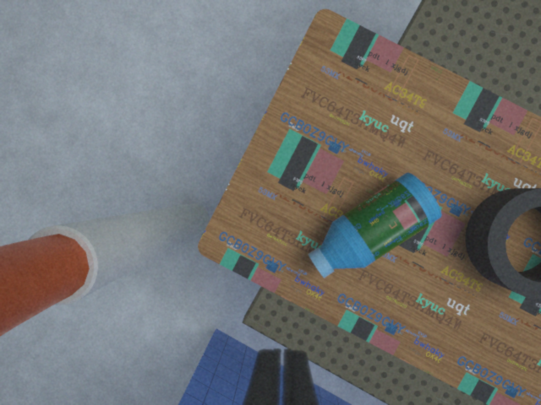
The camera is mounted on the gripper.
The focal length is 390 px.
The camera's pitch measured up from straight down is 3 deg.
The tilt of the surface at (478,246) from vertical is 0 deg.
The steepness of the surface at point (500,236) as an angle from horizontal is 0 deg.
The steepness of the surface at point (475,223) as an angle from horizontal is 90 deg.
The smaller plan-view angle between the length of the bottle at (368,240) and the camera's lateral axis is 34 deg.
